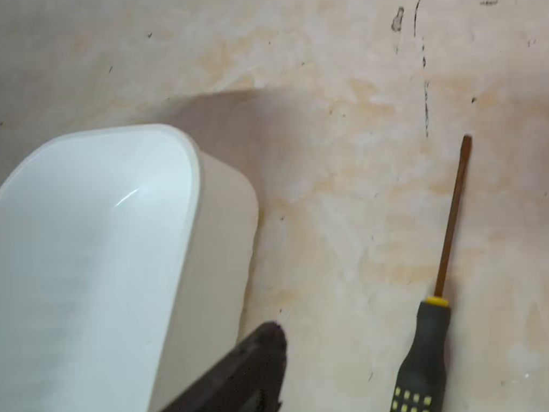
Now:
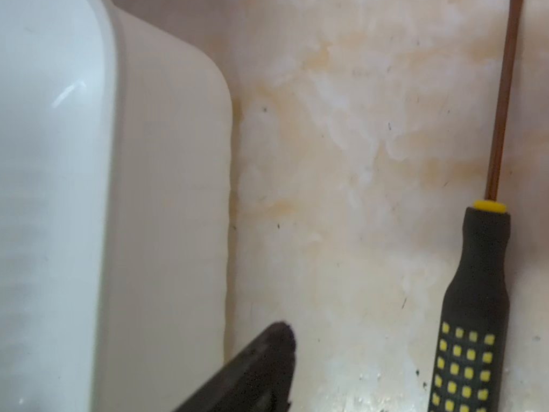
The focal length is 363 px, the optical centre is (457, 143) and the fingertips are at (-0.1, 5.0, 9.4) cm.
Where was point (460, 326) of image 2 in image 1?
[408, 389]
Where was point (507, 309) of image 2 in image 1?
[444, 382]
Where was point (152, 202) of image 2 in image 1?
[199, 289]
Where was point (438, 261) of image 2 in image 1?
[398, 343]
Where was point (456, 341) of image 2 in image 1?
[404, 401]
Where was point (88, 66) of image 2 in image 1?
[162, 184]
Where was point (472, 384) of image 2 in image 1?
out of view
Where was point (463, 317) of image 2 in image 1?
[411, 382]
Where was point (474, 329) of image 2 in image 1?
[417, 392]
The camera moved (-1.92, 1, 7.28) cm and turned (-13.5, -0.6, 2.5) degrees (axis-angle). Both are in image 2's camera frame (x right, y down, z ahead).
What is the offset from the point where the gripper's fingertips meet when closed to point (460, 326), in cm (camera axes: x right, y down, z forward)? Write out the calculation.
Match in image 1: (408, 389)
Lens distortion: small, but non-square pixels can throw off triangulation
Depth by eye ≈ 12.7 cm
Right of the camera ≈ 0.1 cm
Down from the camera ≈ 6.0 cm
Offset = (right, down, depth) - fingertips = (0.1, 6.0, 12.7) - (-0.1, 5.0, 9.4) = (0.2, 1.0, 3.3) cm
Is that point where the fingertips would close? no
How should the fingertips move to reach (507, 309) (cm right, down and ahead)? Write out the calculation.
Match in image 1: (444, 382)
Lens distortion: small
Without the rotation = (444, 382) rotated by (13.5, 0.6, -2.5) degrees = (457, 274)
Parallax in x = 457 - 507 = -50 px
Pixels from centre = 457 - 457 = 0 px
Depth = (focal length · move right - pixels from centre · move ahead) / parallax = (363 · (-1.92) - 0 · 7.28) / (-50) = (-696.96 - 0) / (-50) = -696.96 / (-50) = 13.9 cm
Right of the camera ≈ 1.9 cm
Down from the camera ≈ 5.9 cm
Offset = (right, down, depth) - fingertips = (1.9, 5.9, 13.9) - (-0.1, 5.0, 9.4) = (2.0, 0.9, 4.5) cm
Is that point where the fingertips would close? no
